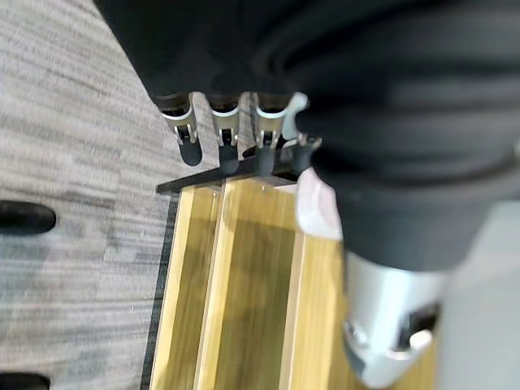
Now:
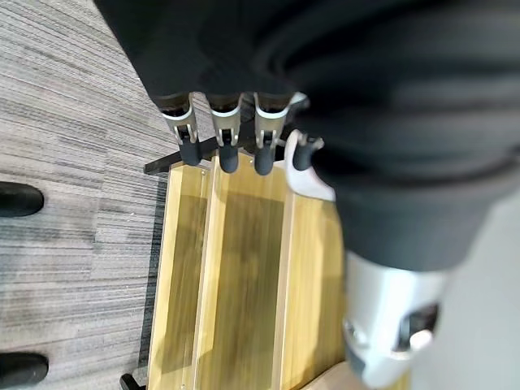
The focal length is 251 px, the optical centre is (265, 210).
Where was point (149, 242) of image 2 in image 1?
[157, 263]
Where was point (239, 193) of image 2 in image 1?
[249, 221]
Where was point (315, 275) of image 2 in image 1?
[326, 320]
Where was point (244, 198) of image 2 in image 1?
[254, 225]
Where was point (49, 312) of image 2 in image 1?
[54, 332]
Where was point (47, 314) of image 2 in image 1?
[51, 334]
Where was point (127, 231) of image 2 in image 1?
[135, 251]
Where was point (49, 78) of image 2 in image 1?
[68, 100]
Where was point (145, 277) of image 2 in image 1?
[151, 299]
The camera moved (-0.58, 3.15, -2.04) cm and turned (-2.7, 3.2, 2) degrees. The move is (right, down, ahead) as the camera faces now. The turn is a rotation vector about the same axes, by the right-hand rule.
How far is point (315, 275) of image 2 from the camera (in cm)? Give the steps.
Same point in image 1: (326, 320)
Lens distortion: small
Without the rotation = (326, 320) rotated by (2.7, -3.2, -2) degrees = (314, 303)
Parallax in y = 303 - 275 = 28 px
Pixels from centre = 303 - 210 = 93 px
Depth = (focal length * move down - pixels from centre * move ahead) / parallax = (251 * 3.15 - 93 * (-2.04)) / 28 = (790.65 - (-189.72)) / 28 = 980.37 / 28 = 35.0 cm
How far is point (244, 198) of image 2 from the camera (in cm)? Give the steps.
Same point in image 1: (254, 225)
Lens distortion: small
Without the rotation = (254, 225) rotated by (2.7, -3.2, -2) degrees = (240, 214)
Parallax in y = 214 - 198 = 16 px
Pixels from centre = 214 - 210 = 4 px
Depth = (focal length * move down - pixels from centre * move ahead) / parallax = (251 * 3.15 - 4 * (-2.04)) / 16 = (790.65 - (-8.16)) / 16 = 798.81 / 16 = 49.9 cm
